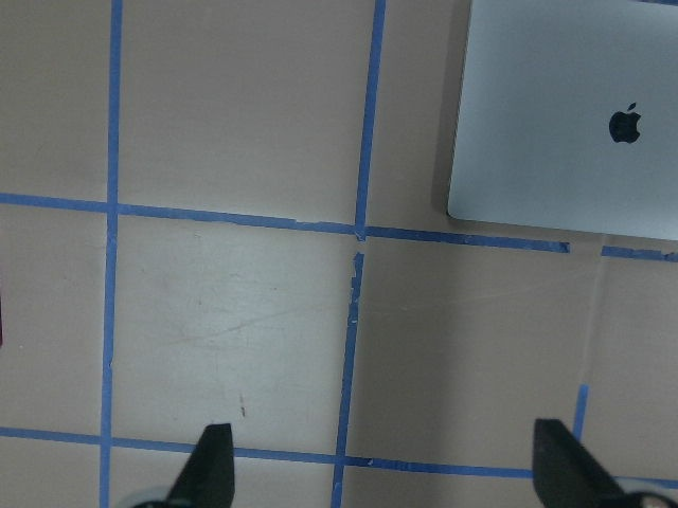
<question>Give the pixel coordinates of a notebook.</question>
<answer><560, 116></answer>
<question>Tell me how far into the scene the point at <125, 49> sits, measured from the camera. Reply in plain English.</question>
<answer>Around 453 millimeters.</answer>
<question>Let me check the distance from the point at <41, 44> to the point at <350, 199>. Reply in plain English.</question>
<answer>About 319 millimeters apart.</answer>
